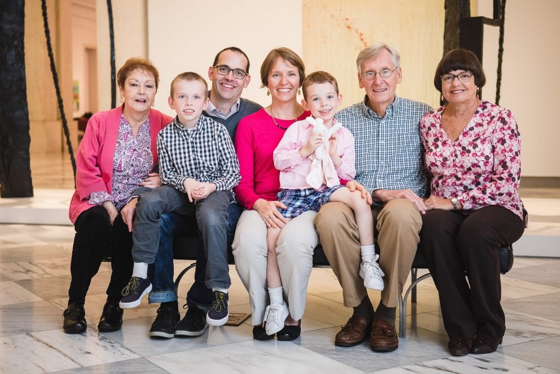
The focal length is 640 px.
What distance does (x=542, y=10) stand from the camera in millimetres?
8359

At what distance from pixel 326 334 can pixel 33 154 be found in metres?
12.5

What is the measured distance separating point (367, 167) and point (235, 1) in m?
4.03

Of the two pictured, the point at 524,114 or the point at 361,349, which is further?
the point at 524,114

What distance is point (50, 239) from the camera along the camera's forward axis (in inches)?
221

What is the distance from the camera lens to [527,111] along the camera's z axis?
8578 millimetres

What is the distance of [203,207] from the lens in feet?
9.64

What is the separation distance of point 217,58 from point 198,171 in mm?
772

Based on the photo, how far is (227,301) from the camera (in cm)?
290

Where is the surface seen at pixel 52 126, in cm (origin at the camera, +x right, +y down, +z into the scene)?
(-519, -138, 1452)

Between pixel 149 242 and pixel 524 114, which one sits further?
pixel 524 114

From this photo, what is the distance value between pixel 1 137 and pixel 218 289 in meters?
4.96

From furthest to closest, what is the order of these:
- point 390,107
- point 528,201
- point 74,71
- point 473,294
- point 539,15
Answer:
point 74,71 > point 539,15 > point 528,201 > point 390,107 > point 473,294

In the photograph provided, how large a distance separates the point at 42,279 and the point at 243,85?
1918 millimetres

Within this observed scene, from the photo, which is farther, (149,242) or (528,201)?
(528,201)

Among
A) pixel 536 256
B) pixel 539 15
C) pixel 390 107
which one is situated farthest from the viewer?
pixel 539 15

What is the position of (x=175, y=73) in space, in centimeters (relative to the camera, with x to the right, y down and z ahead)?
(-111, -121, 675)

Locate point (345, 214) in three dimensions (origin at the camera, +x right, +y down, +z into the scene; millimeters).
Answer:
(293, 125, 2855)

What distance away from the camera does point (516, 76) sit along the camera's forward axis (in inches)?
334

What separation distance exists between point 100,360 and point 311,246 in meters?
1.02

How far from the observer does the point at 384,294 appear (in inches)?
112

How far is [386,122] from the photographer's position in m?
3.23

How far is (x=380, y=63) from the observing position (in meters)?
3.21
